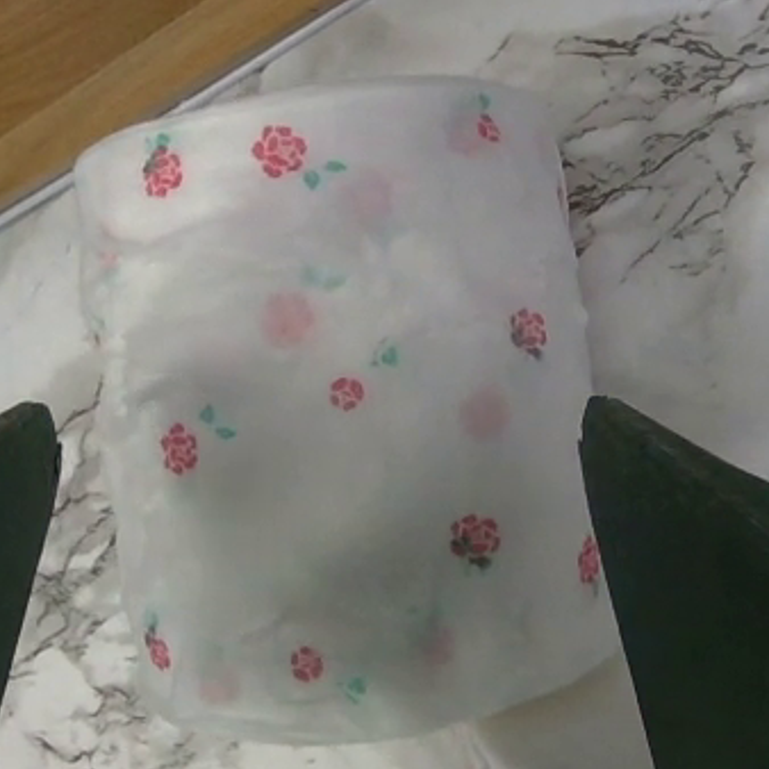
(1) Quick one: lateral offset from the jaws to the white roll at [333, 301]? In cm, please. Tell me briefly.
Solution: It's 0.3 cm to the right.
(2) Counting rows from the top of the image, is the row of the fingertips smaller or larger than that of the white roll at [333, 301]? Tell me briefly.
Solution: The row number is larger for the fingertips.
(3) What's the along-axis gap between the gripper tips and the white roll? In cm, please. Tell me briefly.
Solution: Close to 1.9 cm.
